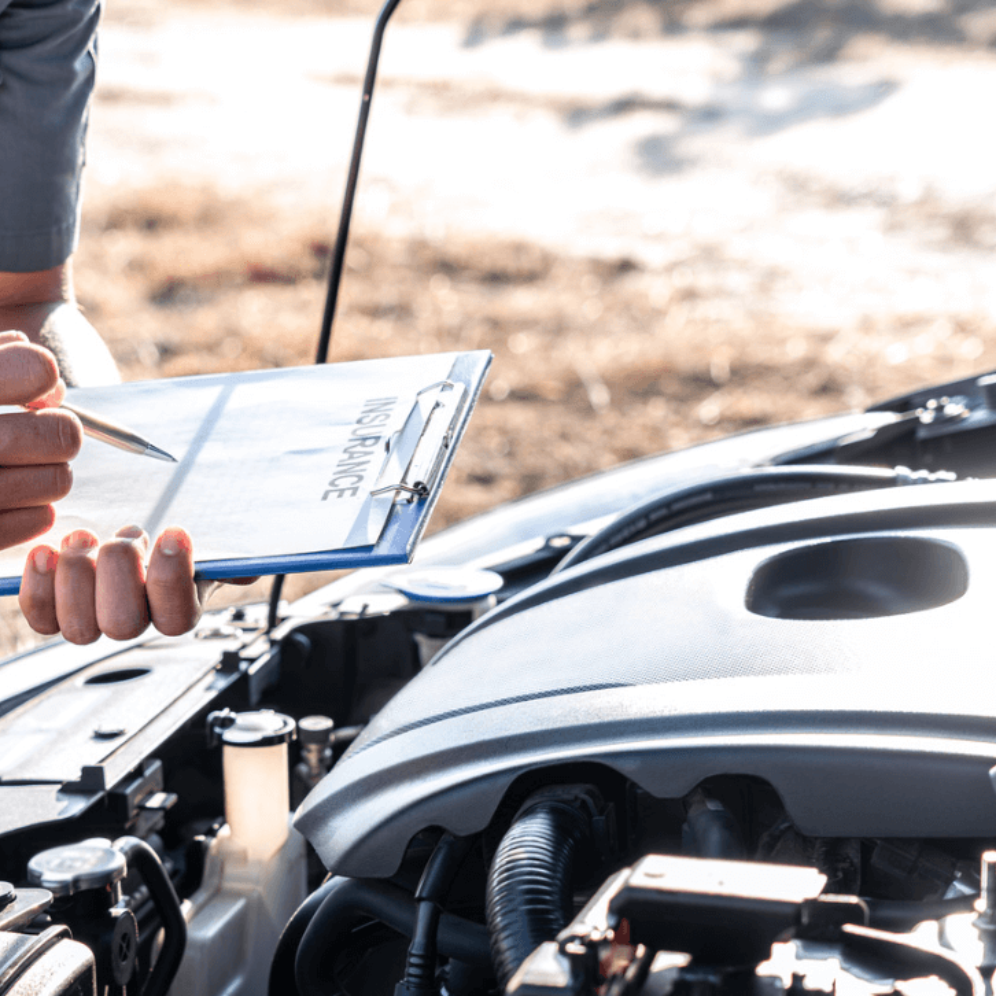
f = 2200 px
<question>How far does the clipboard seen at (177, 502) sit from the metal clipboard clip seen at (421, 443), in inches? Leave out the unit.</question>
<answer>4.4</answer>
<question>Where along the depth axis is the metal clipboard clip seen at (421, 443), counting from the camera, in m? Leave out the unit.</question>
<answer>0.940</answer>
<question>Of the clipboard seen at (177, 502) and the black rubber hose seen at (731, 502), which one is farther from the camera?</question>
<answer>black rubber hose</answer>
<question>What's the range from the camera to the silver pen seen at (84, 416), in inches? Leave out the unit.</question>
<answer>39.7</answer>
